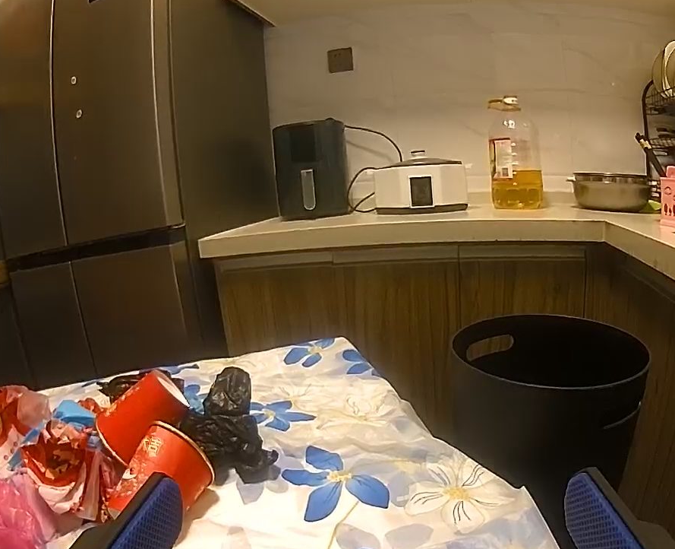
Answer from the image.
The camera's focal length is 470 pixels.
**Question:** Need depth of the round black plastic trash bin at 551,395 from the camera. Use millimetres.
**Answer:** approx. 363 mm

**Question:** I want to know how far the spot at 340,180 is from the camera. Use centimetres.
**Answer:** approx. 143.3 cm

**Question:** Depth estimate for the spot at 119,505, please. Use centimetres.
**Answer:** approx. 29.5 cm

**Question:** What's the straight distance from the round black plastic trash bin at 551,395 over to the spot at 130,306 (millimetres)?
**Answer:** approx. 1049 mm

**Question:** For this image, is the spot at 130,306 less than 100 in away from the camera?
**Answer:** yep

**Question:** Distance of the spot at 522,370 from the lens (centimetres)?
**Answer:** approx. 57.3 cm

